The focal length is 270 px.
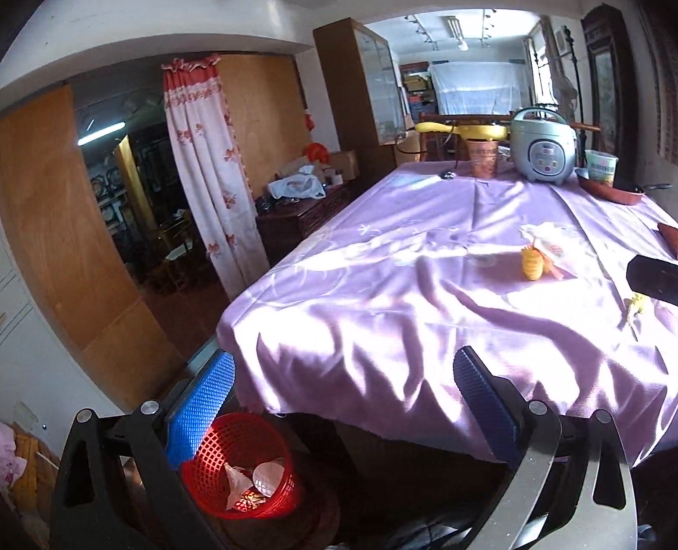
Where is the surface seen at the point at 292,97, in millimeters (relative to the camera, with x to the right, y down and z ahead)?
(-455, -1716, 2179)

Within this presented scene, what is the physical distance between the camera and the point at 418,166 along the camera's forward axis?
2.962 feet

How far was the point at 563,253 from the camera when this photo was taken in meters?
0.240

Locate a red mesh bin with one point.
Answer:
(243,467)

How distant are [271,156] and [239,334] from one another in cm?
212.4

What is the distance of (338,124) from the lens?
236.2 cm

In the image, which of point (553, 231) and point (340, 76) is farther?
point (340, 76)

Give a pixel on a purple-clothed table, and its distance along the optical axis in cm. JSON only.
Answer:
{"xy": [387, 292], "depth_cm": 32.9}

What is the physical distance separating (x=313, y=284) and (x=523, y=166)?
0.681 meters

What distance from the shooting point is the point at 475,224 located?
17.23 inches

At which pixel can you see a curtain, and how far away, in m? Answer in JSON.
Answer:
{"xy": [203, 169], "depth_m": 1.534}

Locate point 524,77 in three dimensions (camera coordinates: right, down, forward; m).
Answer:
(3.249, -3.508, 2.941)

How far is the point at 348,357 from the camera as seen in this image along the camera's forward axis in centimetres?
24.3

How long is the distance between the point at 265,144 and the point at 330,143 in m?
0.767

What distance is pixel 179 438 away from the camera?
0.062 metres

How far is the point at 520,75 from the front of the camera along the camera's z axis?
296.3 centimetres

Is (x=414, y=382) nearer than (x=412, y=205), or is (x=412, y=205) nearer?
(x=414, y=382)

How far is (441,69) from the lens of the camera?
3631 mm

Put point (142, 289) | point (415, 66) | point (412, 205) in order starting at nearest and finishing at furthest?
1. point (412, 205)
2. point (142, 289)
3. point (415, 66)

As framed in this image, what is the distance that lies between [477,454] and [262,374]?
9.46 inches
